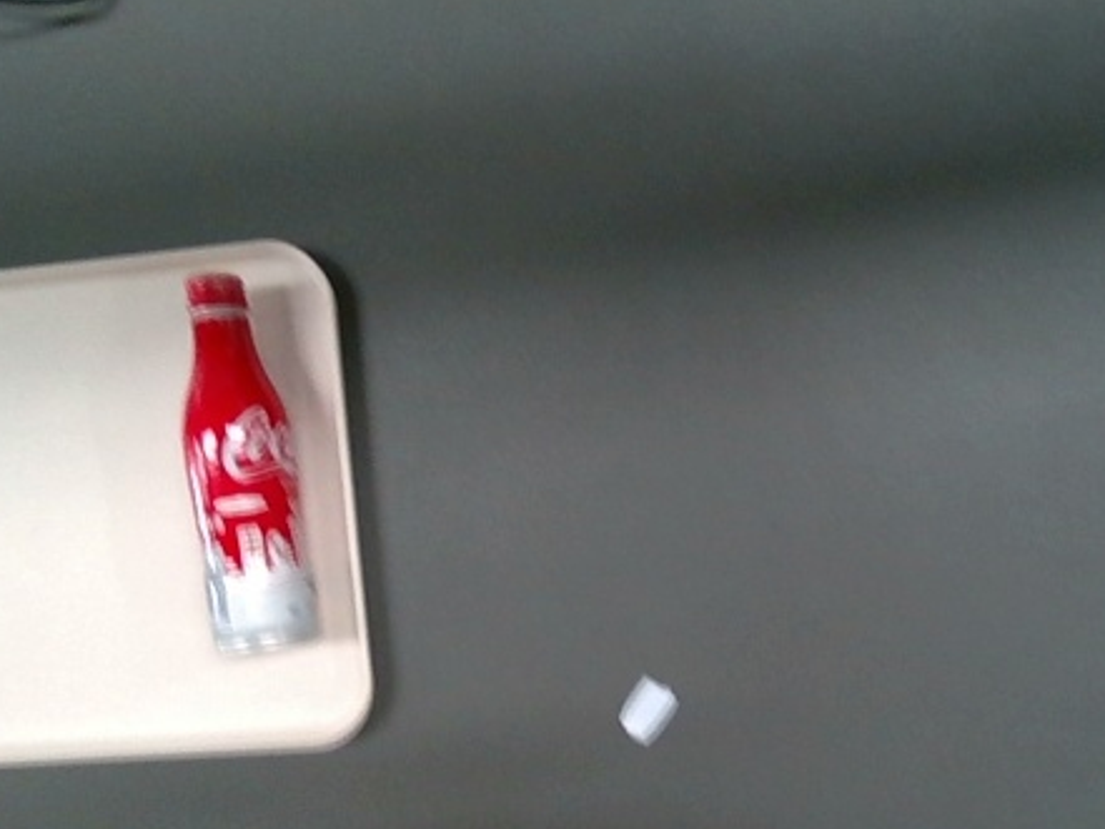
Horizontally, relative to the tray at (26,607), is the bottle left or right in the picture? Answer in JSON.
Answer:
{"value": "right"}
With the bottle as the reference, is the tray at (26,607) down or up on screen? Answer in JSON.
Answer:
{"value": "down"}
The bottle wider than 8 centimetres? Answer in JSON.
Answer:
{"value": false}
